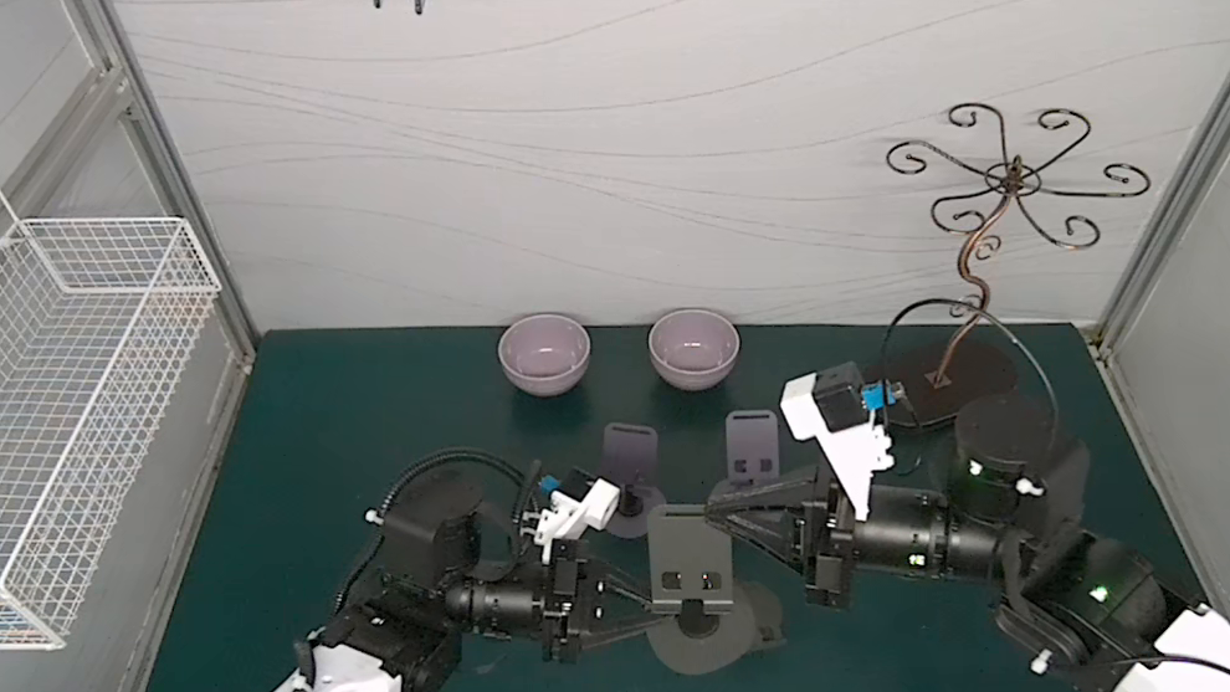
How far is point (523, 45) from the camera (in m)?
0.951
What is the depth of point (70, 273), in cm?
81.3
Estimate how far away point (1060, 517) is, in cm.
51.4
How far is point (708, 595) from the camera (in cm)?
65.3
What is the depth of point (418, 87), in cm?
100.0
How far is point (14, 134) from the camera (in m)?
0.818
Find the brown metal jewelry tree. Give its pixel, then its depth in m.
(948, 378), 1.166 m
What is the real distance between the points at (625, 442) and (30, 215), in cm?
58.5
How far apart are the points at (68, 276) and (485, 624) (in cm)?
50.6
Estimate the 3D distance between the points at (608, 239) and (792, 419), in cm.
64.4
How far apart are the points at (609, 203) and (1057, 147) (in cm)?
50.6
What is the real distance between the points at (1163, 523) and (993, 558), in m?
0.681
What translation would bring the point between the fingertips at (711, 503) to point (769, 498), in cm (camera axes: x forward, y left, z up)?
-3.3, -3.6, 0.6
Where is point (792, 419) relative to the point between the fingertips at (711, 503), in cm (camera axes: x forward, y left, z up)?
-7.4, -4.4, 5.8
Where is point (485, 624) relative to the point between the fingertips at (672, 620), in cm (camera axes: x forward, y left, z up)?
-2.7, 14.1, 0.3
